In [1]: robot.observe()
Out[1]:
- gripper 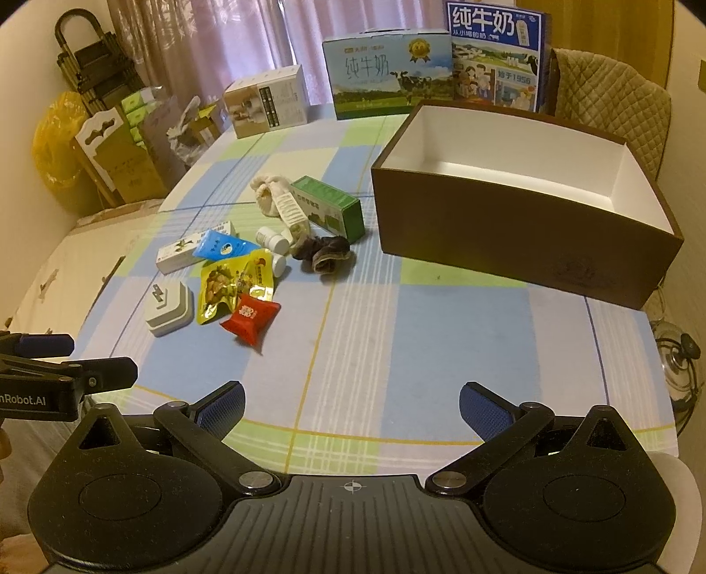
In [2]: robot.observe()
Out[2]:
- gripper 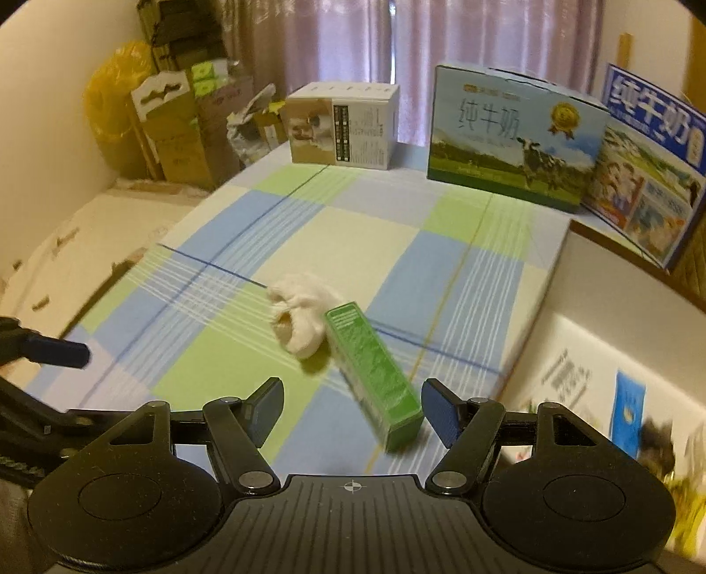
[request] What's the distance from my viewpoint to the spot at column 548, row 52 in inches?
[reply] Approximately 32 inches.
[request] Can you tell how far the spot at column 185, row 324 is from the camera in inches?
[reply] 13 inches, roughly.
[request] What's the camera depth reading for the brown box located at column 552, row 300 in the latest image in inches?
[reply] Close to 13 inches.
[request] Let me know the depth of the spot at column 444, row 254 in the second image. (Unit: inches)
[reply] Looks like 15 inches.
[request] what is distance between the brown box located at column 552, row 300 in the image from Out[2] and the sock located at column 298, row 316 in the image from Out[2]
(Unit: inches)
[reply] Roughly 11 inches in a straight line.
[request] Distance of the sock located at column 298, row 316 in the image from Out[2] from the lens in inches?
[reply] About 11 inches from the camera.
